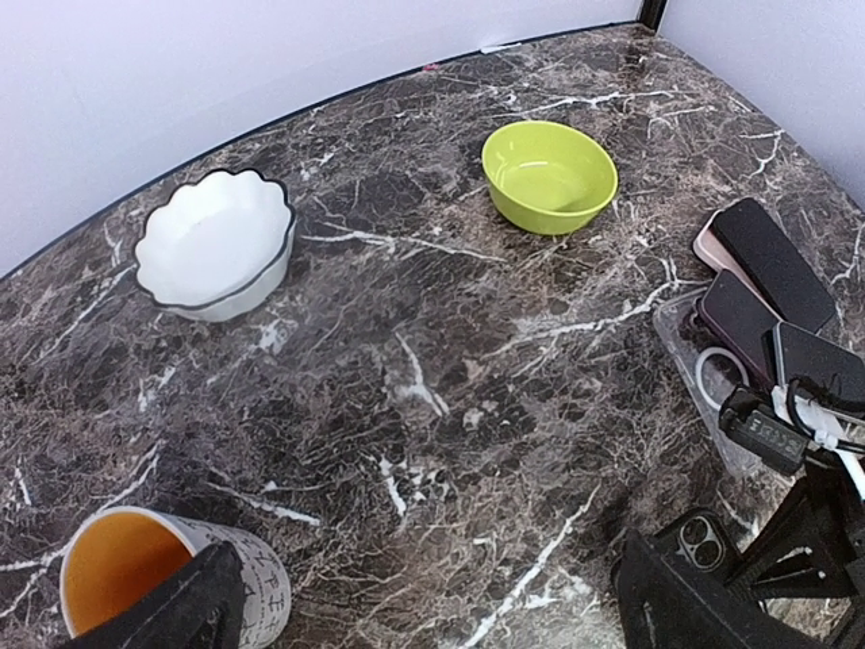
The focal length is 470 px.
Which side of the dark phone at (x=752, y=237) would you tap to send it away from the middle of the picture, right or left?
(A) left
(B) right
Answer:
A
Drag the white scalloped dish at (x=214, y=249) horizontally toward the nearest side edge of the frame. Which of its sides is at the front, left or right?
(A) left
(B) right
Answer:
A
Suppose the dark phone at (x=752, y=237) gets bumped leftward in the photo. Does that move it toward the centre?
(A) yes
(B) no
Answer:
A
